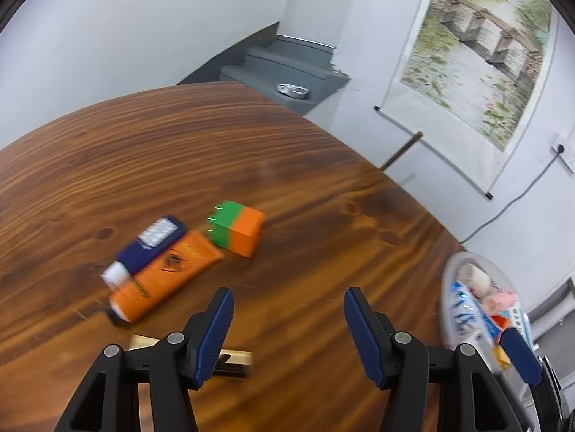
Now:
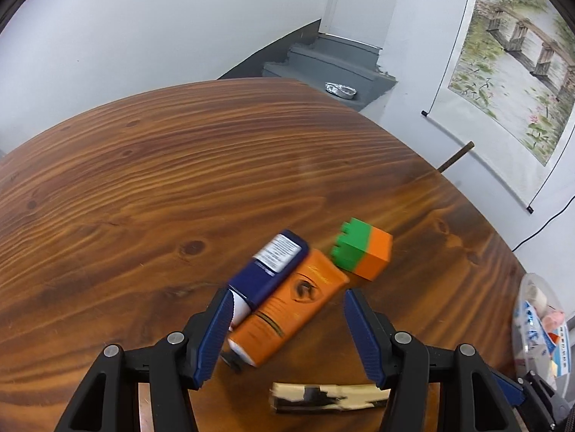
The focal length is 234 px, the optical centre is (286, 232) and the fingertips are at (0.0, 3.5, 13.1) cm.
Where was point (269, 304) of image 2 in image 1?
[142, 272]
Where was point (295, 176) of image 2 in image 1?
[200, 170]
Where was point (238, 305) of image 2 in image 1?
[119, 274]
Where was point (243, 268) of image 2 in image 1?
[129, 245]
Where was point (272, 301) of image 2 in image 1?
[145, 270]
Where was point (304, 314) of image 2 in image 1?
[169, 281]
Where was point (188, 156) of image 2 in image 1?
[117, 160]
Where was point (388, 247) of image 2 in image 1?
[256, 224]
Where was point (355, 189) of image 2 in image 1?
[255, 178]
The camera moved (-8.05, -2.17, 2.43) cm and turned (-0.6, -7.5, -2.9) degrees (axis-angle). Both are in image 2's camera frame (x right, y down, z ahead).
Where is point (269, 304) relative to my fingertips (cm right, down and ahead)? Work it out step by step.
Same point in image 1: (142, 272)
Lens distortion: too large to triangulate
Depth ~ 14.3 cm
Right of the camera ~ -1.1 cm
Down from the camera ~ 4.6 cm
Offset = (right, down, depth) - fingertips = (-1.1, 4.6, 14.3) - (0.0, 3.5, 13.1) = (-1.1, 1.1, 1.2) cm
Between the fingers? maybe
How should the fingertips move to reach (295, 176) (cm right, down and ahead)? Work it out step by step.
Same point in image 1: (200, 170)
Lens distortion: too large to triangulate
Depth ~ 26.3 cm
Right of the camera = (x - centre x) * depth / focal length = (295 - 286) * 26.3 / 234 = 1.0 cm
Down from the camera = (y - centre y) * depth / focal length = (176 - 232) * 26.3 / 234 = -6.3 cm
Offset = (right, down, depth) - fingertips = (1.0, -6.3, 26.3) - (0.0, 3.5, 13.1) = (1.0, -9.8, 13.2) cm
Between the fingers? no
